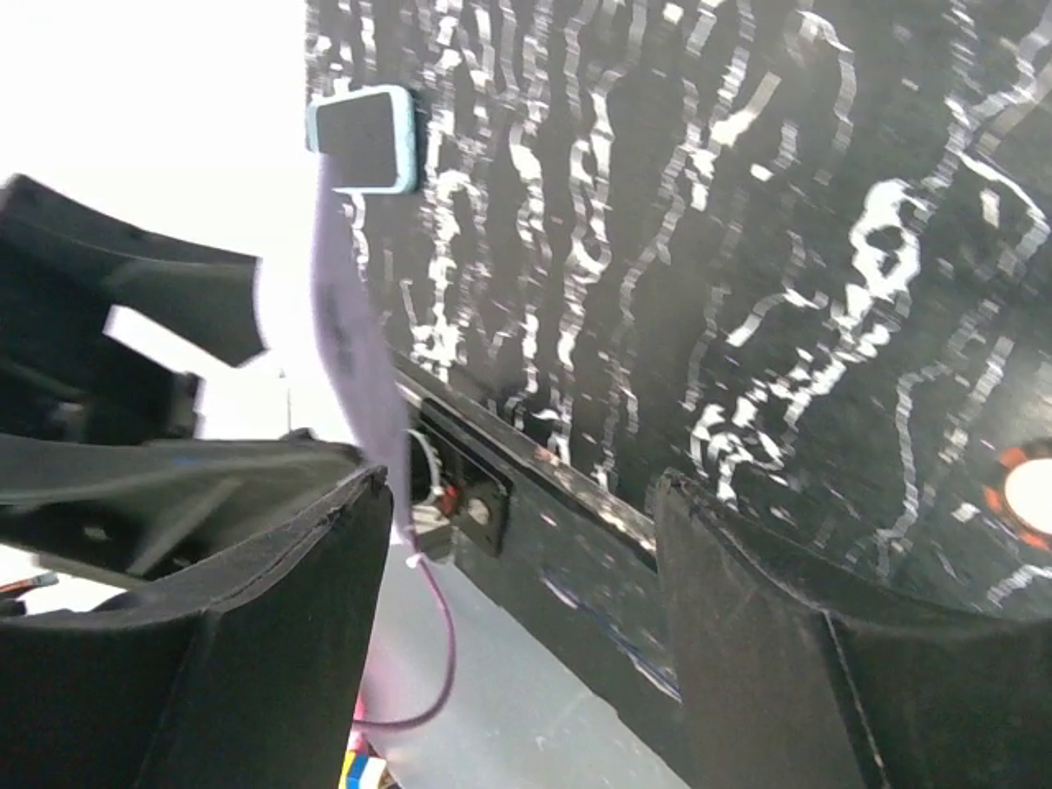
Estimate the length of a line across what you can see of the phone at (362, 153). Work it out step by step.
Physical size ≈ 7.7 cm
Opposite edges: (362, 89), (362, 193)
Size in the image = 193 - 89 = 104 px
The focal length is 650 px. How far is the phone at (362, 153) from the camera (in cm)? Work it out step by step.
Depth = focal length · physical size / size in the image = 650 · 7.7 / 104 = 48.1 cm
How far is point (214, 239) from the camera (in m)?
0.644
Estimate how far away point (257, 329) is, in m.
0.254
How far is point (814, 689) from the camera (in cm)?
6.6
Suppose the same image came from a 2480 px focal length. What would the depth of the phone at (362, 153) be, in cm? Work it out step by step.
Depth = focal length · physical size / size in the image = 2480 · 7.7 / 104 = 183.6 cm
